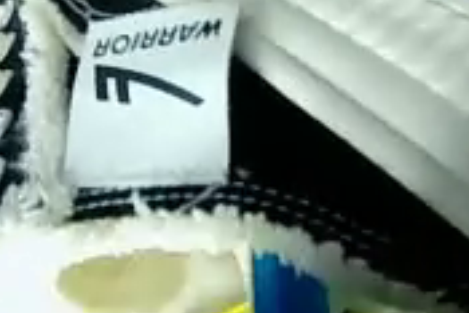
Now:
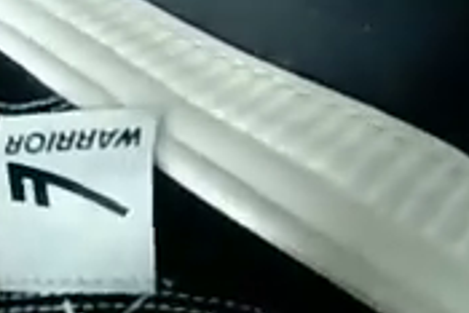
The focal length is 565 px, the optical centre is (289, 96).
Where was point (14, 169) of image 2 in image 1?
[100, 71]
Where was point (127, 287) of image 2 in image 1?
[199, 178]
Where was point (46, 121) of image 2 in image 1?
[133, 22]
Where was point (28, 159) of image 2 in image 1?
[113, 60]
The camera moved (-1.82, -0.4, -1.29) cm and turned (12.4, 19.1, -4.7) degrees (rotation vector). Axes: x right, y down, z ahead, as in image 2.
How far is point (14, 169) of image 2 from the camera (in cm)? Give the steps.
Same point in image 1: (100, 71)
Lens distortion: too large to triangulate
Depth by eye ~ 10.5 cm
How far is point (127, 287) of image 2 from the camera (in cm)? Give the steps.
Same point in image 1: (199, 178)
Lens distortion: too large to triangulate
Depth by eye ~ 9.2 cm
